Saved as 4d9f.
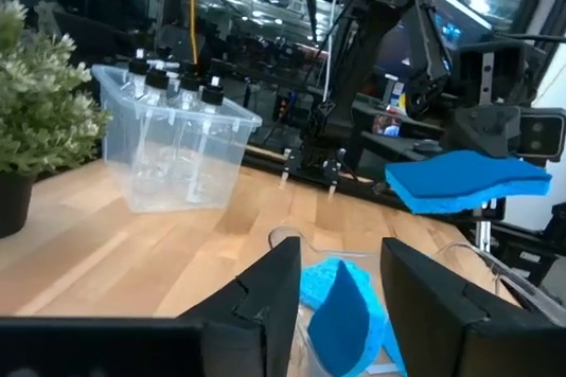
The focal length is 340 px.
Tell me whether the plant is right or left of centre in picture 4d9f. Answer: Left
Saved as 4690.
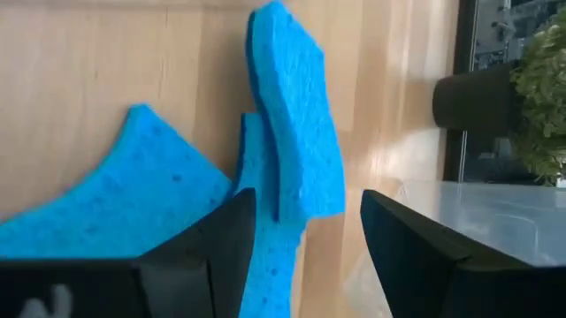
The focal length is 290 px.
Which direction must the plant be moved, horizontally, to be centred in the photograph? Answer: Left
